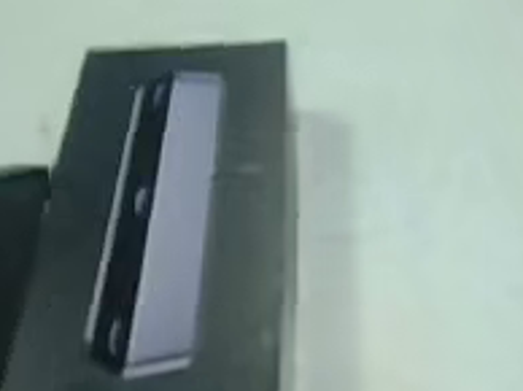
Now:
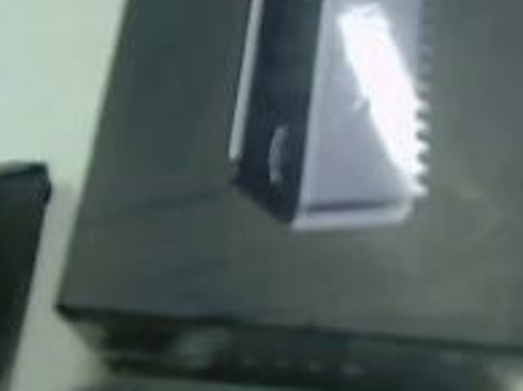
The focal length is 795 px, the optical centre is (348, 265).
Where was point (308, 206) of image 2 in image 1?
[131, 363]
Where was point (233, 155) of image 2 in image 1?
[88, 339]
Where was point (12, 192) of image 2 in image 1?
on the gripper
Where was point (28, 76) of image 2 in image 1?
out of view
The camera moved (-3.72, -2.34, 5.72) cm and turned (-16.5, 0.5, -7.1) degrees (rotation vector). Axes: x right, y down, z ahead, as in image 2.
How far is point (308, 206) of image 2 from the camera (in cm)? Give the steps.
In image 1: (131, 363)
Lens distortion: small
Without the rotation = (131, 363) rotated by (16.5, -0.5, 7.1) degrees = (125, 104)
Shift in x = 125 - 308 = -183 px
Pixels from centre = 125 - 348 = -223 px
Depth = (focal length * move right - pixels from centre * move ahead) / shift = (795 * (-3.72) - (-223) * 5.72) / (-183) = (-2957.4 - (-1275.56)) / (-183) = -1681.84 / (-183) = 9.2 cm
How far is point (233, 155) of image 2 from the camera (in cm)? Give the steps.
In image 1: (88, 339)
Lens distortion: small
Without the rotation = (88, 339) rotated by (16.5, -0.5, 7.1) degrees = (82, 74)
Shift in x = 82 - 233 = -151 px
Pixels from centre = 82 - 348 = -266 px
Depth = (focal length * move right - pixels from centre * move ahead) / shift = (795 * (-3.72) - (-266) * 5.72) / (-151) = (-2957.4 - (-1521.52)) / (-151) = -1435.88 / (-151) = 9.5 cm
